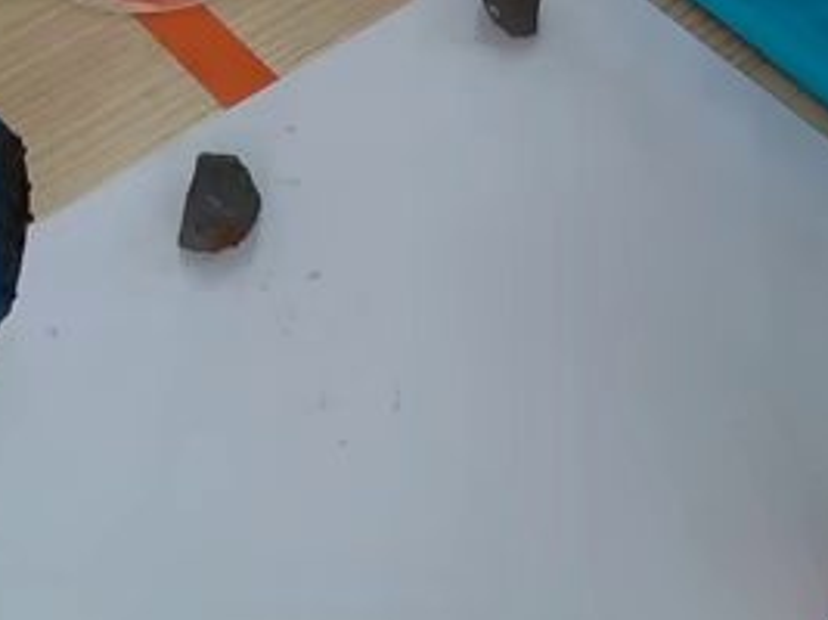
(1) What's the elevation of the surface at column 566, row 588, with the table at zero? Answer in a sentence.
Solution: Measured up from the table, the surface at column 566, row 588 is at 0.0 inches.
